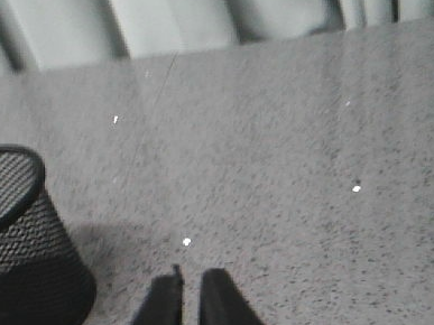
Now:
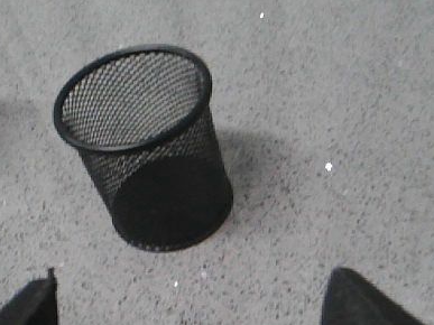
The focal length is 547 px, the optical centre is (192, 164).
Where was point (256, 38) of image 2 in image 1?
[111, 139]
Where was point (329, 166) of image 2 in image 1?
[186, 241]
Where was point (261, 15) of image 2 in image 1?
[115, 119]
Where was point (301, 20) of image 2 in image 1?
[151, 118]
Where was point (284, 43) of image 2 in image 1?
[137, 139]
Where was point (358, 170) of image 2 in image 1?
[213, 240]
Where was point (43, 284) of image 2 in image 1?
on the gripper
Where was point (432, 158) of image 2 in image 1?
[277, 216]
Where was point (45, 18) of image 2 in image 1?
out of view
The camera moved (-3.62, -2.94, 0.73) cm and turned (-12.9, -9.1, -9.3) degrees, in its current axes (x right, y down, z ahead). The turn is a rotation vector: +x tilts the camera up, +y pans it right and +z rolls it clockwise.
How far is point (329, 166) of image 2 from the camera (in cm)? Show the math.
In image 1: (186, 241)
Lens distortion: small
Corrected for the turn = (186, 241) rotated by (12.9, 9.1, 9.3) degrees = (271, 123)
Parallax in x = 271 - 329 = -58 px
Pixels from centre = 271 - 192 = 79 px
Depth = (focal length · move right - pixels from centre · move ahead) / parallax = (547 · (-3.62) - 79 · 0.73) / (-58) = (-1980.14 - 57.67) / (-58) = -2037.81 / (-58) = 35.1 cm
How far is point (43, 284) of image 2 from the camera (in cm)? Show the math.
In image 1: it moves with the camera, so can't triangulate
Estimated depth ≈ 10.7 cm
